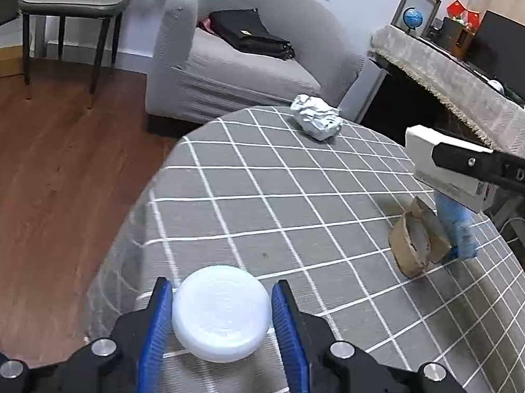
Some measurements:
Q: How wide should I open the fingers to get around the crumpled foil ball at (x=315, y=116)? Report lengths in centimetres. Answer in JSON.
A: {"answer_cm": 6.0}
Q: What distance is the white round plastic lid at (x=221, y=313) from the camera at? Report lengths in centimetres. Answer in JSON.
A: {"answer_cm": 11.6}
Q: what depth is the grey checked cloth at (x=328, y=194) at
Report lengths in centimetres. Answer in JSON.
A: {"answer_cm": 26.6}
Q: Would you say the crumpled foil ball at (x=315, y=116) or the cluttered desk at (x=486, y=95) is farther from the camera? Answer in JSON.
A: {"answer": "cluttered desk"}
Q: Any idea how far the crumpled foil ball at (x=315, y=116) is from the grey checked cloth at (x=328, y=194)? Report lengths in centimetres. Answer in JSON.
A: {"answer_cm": 9.9}
